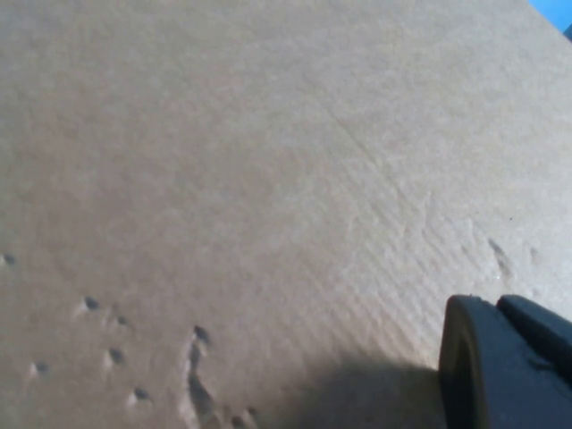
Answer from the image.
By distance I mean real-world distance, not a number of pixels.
The distance separating pixel (375, 411) and pixel (517, 145) is roughly 0.108 meters.
The distance separating pixel (475, 307) and pixel (145, 368) is roughly 0.057 meters.
The distance separating pixel (475, 112) and pixel (518, 235) is roughly 0.047 meters.
The range from the camera to pixel (475, 307) is 0.093 meters.
In the comparison between pixel (145, 368) and pixel (475, 112), the closer to the camera is pixel (145, 368).
The z-distance from the camera to pixel (375, 411) is 0.104 meters.
